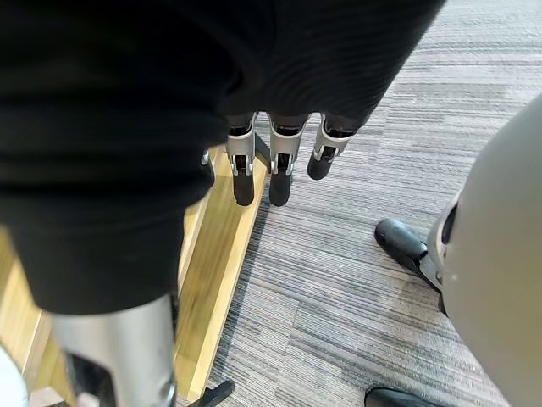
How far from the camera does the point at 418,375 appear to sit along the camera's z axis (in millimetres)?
463

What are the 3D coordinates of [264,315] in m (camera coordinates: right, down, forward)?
(0.001, 0.241, 0.603)

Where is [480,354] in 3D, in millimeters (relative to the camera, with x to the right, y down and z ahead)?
(123, 80, 143)

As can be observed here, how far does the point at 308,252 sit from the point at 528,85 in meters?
0.534

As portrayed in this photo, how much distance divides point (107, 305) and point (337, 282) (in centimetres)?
55.2

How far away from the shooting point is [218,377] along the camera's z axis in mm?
618

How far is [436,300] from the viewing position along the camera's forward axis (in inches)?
18.61

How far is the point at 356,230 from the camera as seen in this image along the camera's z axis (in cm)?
55.5

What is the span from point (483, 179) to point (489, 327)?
0.260ft

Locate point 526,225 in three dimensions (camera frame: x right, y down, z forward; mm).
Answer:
(117, 6, 112)

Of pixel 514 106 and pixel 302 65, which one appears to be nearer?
pixel 302 65

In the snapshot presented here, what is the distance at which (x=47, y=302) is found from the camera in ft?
0.152

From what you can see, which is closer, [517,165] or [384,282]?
[517,165]

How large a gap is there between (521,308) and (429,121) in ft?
1.735

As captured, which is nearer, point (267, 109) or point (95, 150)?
point (95, 150)

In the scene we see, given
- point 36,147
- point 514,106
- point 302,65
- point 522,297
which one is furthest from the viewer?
point 514,106

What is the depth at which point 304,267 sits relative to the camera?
586mm

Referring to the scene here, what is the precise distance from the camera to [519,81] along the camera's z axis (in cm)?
48.1

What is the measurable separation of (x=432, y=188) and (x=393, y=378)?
0.372 meters

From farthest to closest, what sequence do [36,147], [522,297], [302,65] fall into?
[522,297]
[302,65]
[36,147]

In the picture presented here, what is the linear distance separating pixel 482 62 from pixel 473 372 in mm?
593

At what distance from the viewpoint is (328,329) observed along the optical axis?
0.540 meters

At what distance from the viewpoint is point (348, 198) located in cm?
57.4
